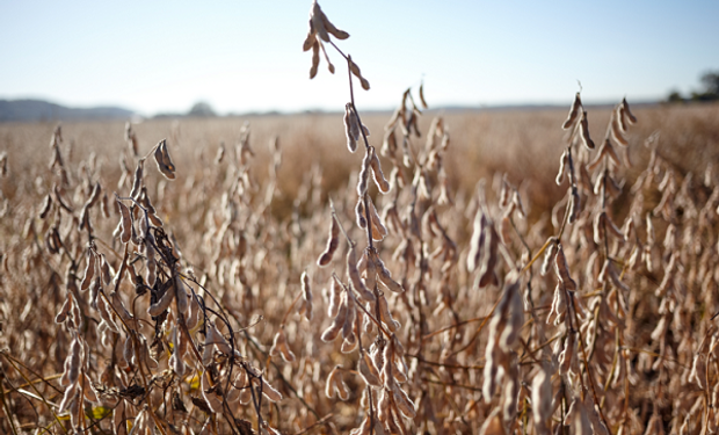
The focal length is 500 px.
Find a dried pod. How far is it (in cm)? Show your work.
Position in the image: (356, 277)
Opposite edges: (349, 248), (367, 301)
Apparent size = √((367 − 349)² + (301 − 248)²) = 56 px
True size ≈ 4.8 cm
Distance from the camera = focal length × true size ÷ apparent size = 500 × 4.8 ÷ 56 = 42.9 cm
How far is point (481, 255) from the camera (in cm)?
34.5
